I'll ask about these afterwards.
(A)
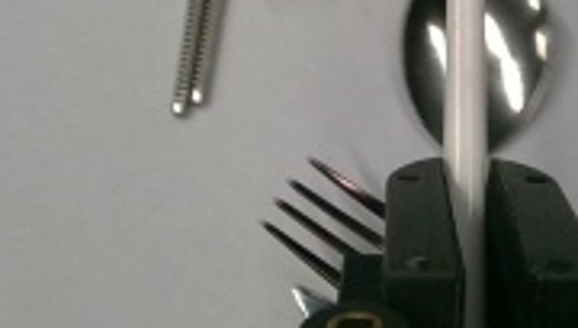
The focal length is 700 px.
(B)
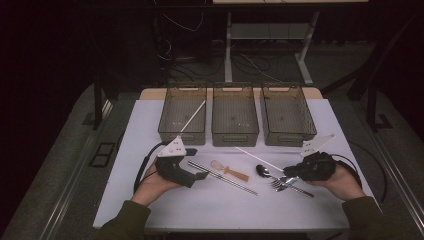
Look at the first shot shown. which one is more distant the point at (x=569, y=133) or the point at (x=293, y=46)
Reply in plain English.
The point at (x=293, y=46), it's more distant.
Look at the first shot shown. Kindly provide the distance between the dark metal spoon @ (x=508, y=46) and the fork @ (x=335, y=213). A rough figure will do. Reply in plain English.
My estimate is 6 cm.
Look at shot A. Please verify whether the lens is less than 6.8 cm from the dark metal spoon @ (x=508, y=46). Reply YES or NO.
NO
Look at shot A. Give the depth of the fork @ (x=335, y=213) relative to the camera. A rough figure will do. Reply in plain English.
Approximately 17 cm.
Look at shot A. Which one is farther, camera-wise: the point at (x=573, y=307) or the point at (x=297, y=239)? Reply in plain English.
It's the point at (x=297, y=239).
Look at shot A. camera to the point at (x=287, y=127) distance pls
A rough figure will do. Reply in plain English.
The camera is 18 cm from the point at (x=287, y=127).
